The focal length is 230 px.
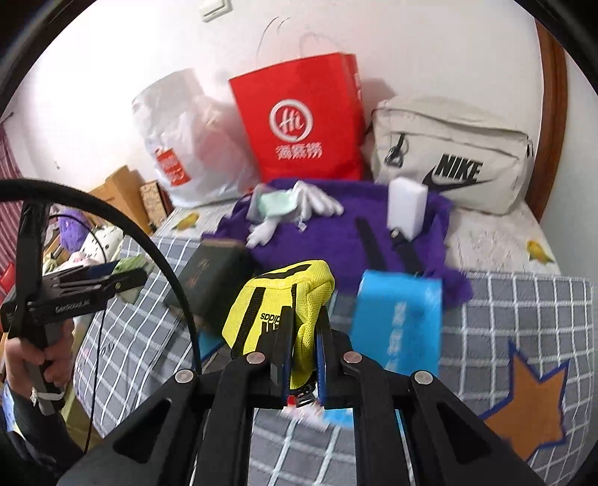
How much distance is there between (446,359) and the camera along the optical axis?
0.641 ft

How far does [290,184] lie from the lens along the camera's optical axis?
1.495ft

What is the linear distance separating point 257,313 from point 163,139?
0.444m

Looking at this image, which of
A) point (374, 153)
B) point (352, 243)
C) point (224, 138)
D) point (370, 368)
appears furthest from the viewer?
point (224, 138)

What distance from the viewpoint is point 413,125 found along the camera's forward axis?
31.8 centimetres

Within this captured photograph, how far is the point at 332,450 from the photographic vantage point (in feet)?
0.522

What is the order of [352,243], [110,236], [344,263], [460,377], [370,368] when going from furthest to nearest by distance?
1. [110,236]
2. [352,243]
3. [344,263]
4. [460,377]
5. [370,368]

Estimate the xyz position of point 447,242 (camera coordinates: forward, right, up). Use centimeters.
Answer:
(31.1, 22.5, 1.9)

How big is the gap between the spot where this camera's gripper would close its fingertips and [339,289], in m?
0.164

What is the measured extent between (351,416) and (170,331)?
10.71 inches

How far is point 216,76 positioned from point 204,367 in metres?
0.649

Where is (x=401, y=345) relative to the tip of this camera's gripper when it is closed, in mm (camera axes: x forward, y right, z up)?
(41, 81, -40)

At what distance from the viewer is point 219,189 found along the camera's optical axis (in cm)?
48.0

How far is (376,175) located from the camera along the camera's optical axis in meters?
0.420

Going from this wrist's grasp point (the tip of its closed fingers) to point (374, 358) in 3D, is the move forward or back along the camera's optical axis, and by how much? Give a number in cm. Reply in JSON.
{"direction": "forward", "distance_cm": 4.1}

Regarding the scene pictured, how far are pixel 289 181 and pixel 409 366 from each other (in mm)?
402

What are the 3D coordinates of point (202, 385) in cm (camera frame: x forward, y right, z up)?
(6.3, -3.4, -4.5)

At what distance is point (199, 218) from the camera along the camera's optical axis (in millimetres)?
496

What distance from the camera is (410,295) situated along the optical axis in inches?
7.93

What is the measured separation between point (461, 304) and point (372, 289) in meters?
0.130

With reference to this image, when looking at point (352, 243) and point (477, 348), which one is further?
point (352, 243)

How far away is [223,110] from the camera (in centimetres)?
51.4

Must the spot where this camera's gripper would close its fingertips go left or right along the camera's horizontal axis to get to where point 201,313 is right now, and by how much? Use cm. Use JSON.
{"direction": "left", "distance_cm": 11.8}

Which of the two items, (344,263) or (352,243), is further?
(352,243)

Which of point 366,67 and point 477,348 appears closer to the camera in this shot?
point 477,348

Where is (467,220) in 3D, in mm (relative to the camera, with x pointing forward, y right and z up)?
(332, 291, 61)

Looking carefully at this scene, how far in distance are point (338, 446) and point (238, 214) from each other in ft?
1.243
